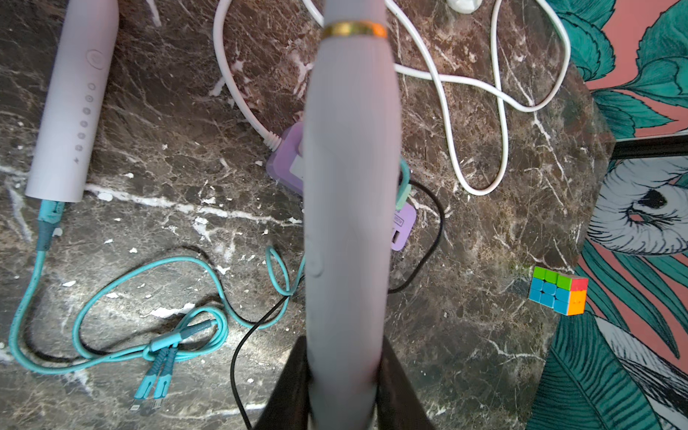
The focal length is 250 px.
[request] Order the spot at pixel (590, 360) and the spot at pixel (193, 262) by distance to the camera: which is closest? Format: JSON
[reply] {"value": "spot at pixel (193, 262)"}
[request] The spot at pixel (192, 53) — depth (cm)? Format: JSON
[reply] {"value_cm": 19.2}
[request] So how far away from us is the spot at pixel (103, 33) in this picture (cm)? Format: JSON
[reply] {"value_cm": 15.5}
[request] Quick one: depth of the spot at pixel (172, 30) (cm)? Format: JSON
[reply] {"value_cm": 18.5}
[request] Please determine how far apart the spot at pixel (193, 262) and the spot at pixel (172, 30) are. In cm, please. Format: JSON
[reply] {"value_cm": 17.0}
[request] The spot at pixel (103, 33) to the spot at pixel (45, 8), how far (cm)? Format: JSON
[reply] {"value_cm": 4.1}
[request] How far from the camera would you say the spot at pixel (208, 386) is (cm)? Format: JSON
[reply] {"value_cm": 22.3}
